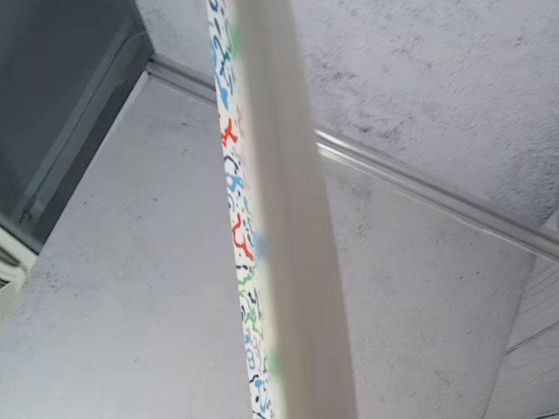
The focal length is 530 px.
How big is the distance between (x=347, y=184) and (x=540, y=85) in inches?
12.07

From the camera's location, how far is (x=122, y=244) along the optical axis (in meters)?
0.788

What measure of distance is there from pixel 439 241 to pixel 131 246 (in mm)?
447

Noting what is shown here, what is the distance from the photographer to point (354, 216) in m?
0.795

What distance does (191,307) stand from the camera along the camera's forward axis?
0.750 m

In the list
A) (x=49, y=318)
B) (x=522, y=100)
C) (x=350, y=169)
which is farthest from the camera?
(x=350, y=169)

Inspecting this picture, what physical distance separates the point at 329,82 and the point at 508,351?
0.428m

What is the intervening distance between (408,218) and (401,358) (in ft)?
0.651

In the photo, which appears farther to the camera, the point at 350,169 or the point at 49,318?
the point at 350,169

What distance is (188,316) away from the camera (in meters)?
0.745

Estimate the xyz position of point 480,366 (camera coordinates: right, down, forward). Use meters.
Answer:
(0.288, 0.208, 0.701)

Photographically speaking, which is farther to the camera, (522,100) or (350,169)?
(350,169)

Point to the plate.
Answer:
(296, 322)

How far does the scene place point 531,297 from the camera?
0.735 meters

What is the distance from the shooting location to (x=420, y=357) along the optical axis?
2.329 ft

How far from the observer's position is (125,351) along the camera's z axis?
2.395 ft

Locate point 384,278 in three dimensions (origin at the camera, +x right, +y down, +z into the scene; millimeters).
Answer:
(155, 97, 756)

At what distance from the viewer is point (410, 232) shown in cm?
78.2
